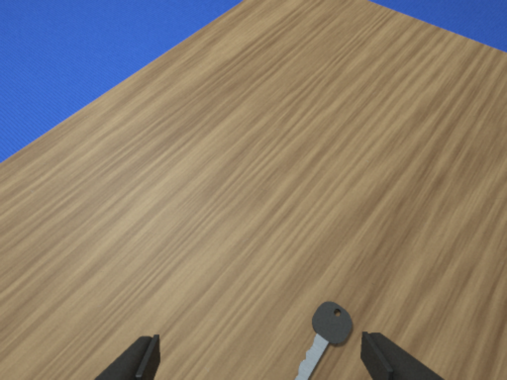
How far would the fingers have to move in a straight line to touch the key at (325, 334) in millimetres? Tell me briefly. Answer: Looks like 44 mm.
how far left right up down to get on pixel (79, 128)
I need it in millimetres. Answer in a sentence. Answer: Go 137 mm to the left and 102 mm up.
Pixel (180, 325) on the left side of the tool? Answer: Yes.
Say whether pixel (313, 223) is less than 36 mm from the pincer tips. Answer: No.
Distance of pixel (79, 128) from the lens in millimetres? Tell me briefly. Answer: Roughly 240 mm from the viewpoint.
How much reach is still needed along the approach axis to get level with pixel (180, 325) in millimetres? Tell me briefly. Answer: About 34 mm, forward only.
